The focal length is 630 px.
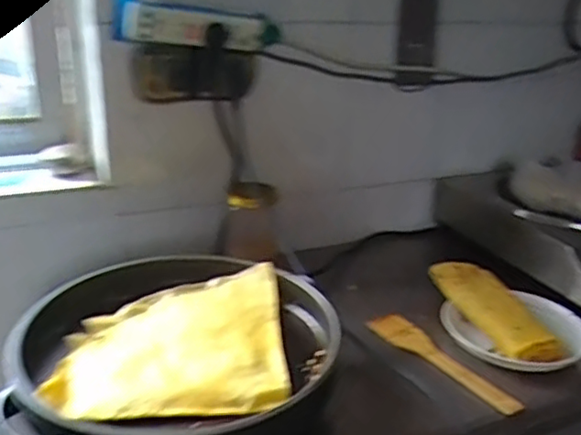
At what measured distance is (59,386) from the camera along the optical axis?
0.657 meters

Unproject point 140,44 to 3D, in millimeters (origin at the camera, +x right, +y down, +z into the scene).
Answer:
(-215, -249, 902)

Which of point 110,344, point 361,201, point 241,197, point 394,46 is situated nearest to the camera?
point 110,344

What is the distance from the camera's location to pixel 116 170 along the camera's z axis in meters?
0.984

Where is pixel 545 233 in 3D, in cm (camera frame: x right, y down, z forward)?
(40.3, 2.6, 99.1)

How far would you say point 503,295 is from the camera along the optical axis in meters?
0.940

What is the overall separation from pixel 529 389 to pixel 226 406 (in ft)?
1.333

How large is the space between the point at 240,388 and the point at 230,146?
454 millimetres

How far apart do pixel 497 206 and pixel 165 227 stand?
567 mm

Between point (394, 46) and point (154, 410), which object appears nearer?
point (154, 410)

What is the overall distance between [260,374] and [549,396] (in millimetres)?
392

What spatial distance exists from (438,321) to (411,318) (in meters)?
0.052

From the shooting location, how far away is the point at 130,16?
2.871ft

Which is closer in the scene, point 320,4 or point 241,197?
point 241,197

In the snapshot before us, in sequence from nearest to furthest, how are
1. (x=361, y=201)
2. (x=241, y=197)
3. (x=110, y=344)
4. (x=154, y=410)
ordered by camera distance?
(x=154, y=410), (x=110, y=344), (x=241, y=197), (x=361, y=201)

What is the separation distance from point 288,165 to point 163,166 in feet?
1.369

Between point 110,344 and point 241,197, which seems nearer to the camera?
point 110,344

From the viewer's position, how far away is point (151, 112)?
0.945 metres

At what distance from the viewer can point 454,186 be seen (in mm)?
1170

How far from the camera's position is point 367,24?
3.650 feet

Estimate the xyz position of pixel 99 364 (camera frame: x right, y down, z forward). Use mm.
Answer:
(-208, 160, 689)

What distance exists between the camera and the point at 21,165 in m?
1.008

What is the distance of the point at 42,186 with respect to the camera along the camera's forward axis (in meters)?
0.983
